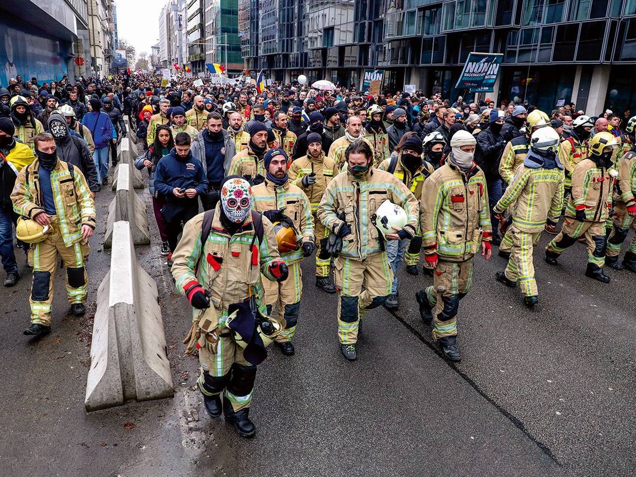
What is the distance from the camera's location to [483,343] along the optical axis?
17.7ft

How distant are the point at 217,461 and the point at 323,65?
58097 mm

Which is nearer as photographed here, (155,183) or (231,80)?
(155,183)

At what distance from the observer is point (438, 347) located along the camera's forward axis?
17.2 feet

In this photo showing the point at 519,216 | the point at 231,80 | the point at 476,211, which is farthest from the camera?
the point at 231,80

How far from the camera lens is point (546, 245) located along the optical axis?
29.2 ft

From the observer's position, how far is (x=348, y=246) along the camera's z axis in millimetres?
4654

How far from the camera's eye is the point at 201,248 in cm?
354

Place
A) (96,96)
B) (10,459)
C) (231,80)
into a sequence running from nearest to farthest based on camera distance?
(10,459), (96,96), (231,80)

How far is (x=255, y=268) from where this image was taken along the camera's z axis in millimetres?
3605

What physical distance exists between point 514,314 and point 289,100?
40.5ft

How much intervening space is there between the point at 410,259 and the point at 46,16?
94.7ft

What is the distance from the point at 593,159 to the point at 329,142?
4.38 metres

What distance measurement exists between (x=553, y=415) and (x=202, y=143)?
586cm

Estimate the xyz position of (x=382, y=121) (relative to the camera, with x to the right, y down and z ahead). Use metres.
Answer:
(1.15, -2.07, 8.72)

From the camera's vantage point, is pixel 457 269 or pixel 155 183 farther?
pixel 155 183

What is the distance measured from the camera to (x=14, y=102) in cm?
801

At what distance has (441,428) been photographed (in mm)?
3951

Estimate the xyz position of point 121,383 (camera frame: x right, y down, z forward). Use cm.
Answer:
(-164, 122, 410)

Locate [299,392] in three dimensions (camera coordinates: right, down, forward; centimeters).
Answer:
(-17, 138, 440)

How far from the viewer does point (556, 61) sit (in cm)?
2528

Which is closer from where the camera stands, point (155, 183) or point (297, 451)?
point (297, 451)

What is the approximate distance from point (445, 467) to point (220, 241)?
2.29m
